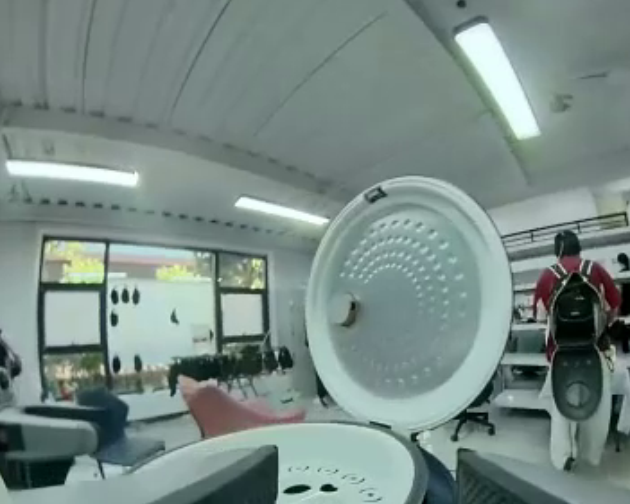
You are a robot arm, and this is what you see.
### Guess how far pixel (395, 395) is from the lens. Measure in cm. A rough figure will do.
25

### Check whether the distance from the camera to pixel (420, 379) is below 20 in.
yes

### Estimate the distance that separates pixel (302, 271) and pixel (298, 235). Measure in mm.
719

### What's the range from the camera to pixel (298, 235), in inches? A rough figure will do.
218

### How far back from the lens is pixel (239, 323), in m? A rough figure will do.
4.77

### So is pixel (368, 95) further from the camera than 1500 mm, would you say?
yes

